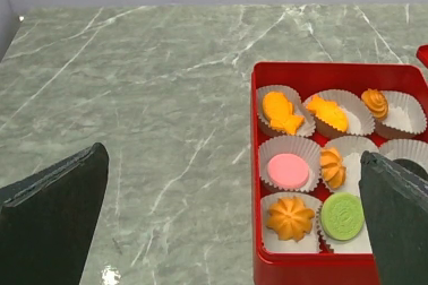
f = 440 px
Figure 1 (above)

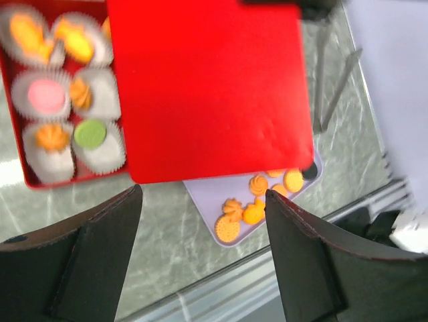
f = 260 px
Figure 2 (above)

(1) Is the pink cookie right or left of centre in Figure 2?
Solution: Left.
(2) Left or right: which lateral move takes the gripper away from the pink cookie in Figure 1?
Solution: Left.
